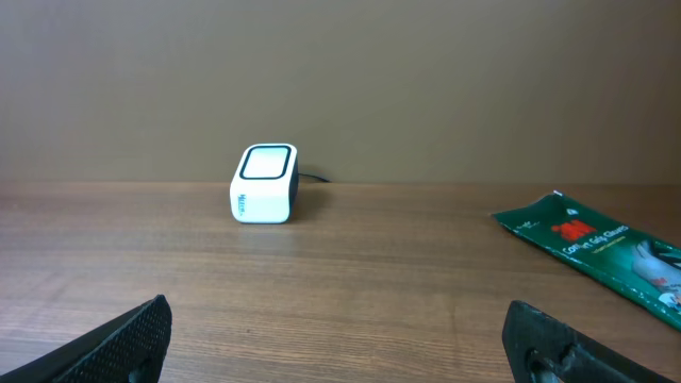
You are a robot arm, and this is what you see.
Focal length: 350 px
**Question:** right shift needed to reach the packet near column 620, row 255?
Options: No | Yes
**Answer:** Yes

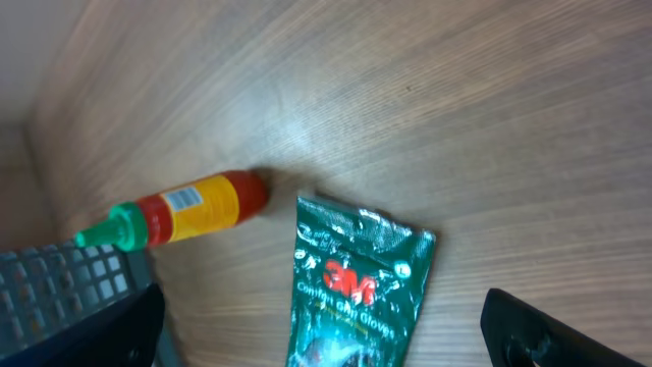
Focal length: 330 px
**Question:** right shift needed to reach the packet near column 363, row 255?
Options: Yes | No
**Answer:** Yes

